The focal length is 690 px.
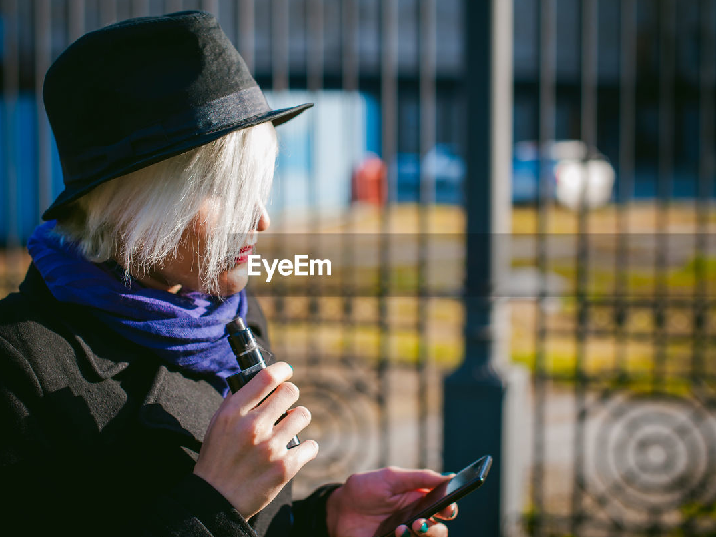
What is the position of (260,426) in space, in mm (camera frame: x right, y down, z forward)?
(-153, 248, 1082)

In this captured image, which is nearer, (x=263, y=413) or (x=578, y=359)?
(x=263, y=413)

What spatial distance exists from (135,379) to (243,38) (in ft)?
9.44

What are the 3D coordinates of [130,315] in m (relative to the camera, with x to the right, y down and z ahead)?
(-0.42, 0.09, 1.26)

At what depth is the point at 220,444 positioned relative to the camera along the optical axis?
1082 mm

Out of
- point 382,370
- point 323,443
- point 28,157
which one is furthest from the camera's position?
point 28,157

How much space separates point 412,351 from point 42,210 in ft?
10.5

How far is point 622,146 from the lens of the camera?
11.1 feet

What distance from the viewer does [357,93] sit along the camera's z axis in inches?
172

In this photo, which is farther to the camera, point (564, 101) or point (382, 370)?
point (564, 101)

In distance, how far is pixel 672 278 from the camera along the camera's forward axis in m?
7.96

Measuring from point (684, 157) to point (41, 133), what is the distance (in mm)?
19947

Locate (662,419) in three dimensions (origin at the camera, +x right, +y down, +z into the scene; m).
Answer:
(1.77, 0.88, 4.02)

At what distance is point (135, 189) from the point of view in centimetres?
128

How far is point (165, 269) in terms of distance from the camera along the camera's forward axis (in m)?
1.32

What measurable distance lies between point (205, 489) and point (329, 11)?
29.8 ft

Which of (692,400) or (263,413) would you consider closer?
(263,413)

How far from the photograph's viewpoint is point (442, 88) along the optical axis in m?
8.81

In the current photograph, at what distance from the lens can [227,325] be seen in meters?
1.21

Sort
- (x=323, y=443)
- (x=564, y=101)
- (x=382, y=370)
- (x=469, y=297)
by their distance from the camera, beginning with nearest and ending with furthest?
(x=469, y=297)
(x=382, y=370)
(x=323, y=443)
(x=564, y=101)

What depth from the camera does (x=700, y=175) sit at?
3374mm

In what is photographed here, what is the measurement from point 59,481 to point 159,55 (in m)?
0.74

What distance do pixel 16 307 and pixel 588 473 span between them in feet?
12.1
